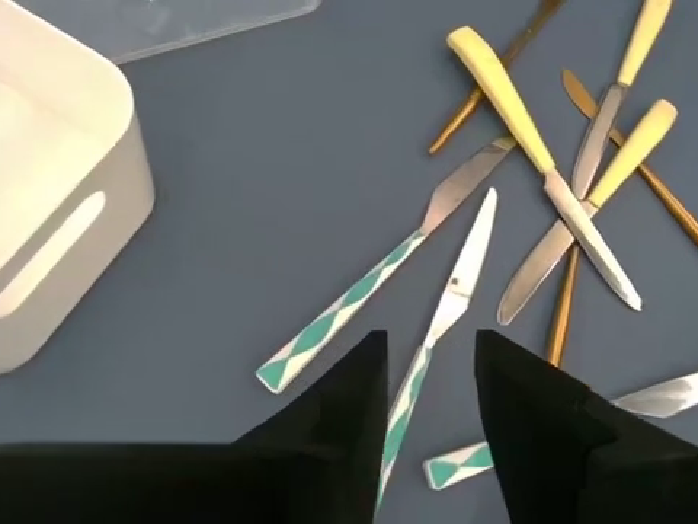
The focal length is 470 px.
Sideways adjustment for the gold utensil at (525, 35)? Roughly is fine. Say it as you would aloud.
right: four inches

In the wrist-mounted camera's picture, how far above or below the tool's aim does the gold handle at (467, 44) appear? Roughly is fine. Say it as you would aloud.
up: three inches

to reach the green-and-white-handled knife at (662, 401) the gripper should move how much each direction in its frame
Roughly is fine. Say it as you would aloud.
right: six inches; down: five inches; forward: six inches

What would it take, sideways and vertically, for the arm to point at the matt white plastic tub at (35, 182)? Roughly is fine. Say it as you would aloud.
left: seven inches; up: one inch

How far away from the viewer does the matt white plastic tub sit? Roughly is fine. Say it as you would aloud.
nine inches

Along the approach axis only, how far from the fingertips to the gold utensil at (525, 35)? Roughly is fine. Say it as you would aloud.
eleven inches

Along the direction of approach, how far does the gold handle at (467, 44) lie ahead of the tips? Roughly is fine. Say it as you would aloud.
nine inches

